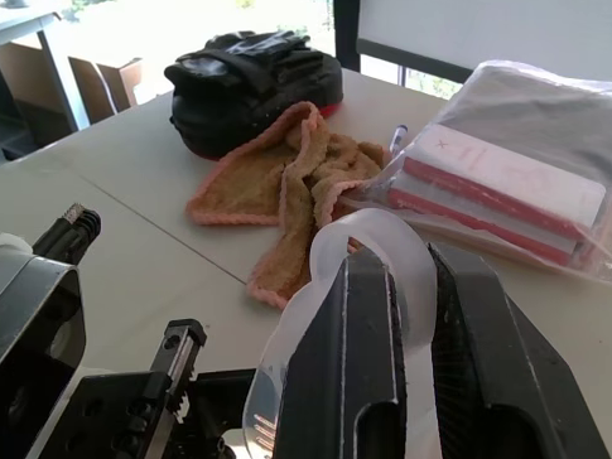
Question: Camera-wise, the surface at (425, 102) or the surface at (447, 153), which is closer? Tell me briefly.
Answer: Looks like the surface at (447, 153).

Question: Farther one, the surface at (463, 131) or the surface at (128, 430)? Answer in a sentence.
Answer: The surface at (463, 131) is farther.

Question: Would you say the surface at (105, 430) lies more than 24 cm from where the camera is? (yes/no)
Answer: No.

Question: Work out how far the surface at (318, 121) is from the camera's viewpoint. I need it in cm. Tell me briefly.
Answer: Roughly 53.9 cm from the viewpoint.

Question: Distance of the surface at (227, 180) from the lens, in cm? Tell me briefly.
Answer: 52.0 cm from the camera.

